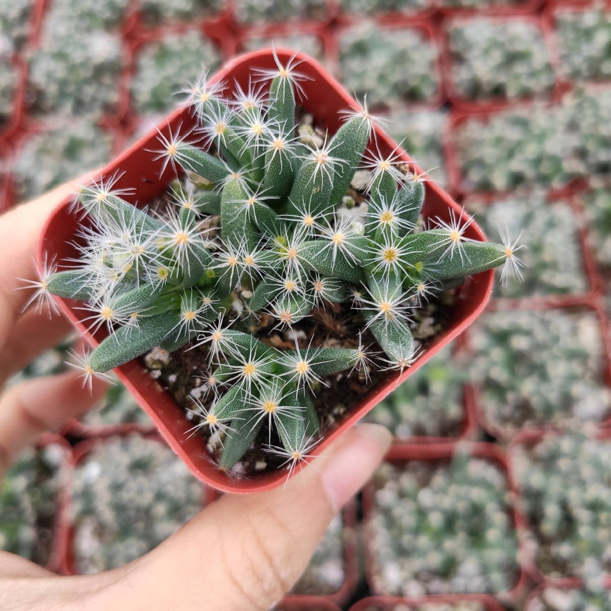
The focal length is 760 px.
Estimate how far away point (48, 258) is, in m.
0.14
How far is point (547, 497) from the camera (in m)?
0.20
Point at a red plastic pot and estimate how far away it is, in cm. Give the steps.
Pixel: (154, 186)
Edges: (181, 455), (325, 70)
Size in the image = sqrt((325 - 181)^2 + (455 - 70)^2) = 411 px
True size ≈ 7.7 cm
Depth = focal length * true size / size in the image = 760 * 7.7 / 411 = 14.2 cm
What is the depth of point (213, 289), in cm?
13.3
